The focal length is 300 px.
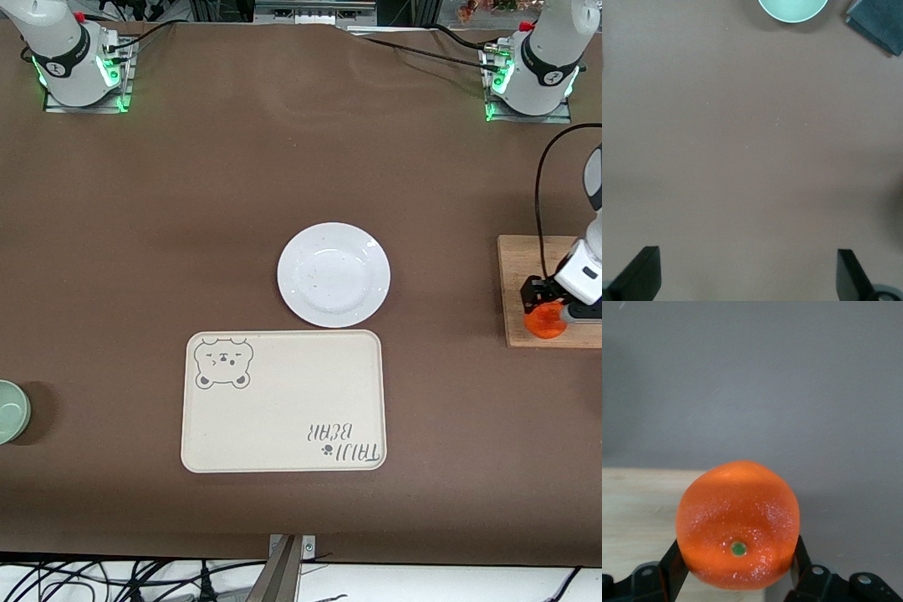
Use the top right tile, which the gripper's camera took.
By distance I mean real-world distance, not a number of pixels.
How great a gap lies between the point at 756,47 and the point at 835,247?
0.421m

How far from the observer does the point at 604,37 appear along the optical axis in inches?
20.96

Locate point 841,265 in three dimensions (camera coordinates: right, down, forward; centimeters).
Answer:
(4.1, 5.3, 13.5)

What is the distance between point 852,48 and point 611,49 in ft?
1.382

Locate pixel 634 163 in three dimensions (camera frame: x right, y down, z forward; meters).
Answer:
(-0.225, 0.024, 0.586)

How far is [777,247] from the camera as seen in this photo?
613 millimetres

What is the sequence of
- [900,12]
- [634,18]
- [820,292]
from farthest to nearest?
[820,292], [634,18], [900,12]

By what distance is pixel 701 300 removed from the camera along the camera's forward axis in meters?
0.654

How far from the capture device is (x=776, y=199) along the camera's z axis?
58.7 cm

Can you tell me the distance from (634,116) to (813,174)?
1.153 feet

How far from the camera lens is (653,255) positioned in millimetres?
146

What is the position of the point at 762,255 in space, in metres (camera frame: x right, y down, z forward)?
(0.021, 0.216, 0.619)

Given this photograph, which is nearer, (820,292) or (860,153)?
(860,153)

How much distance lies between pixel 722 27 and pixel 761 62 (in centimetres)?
8.9

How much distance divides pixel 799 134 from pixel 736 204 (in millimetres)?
184

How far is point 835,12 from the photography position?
19.63 inches

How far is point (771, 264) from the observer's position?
0.623 metres

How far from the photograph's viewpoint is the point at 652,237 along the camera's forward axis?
24.53 inches

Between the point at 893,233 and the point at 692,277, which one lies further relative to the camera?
the point at 692,277

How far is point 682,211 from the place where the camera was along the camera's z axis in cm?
60.5

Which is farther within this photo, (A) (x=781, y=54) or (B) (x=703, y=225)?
(B) (x=703, y=225)

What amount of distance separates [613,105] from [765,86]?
280 mm

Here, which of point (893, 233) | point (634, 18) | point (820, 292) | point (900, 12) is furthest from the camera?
point (820, 292)
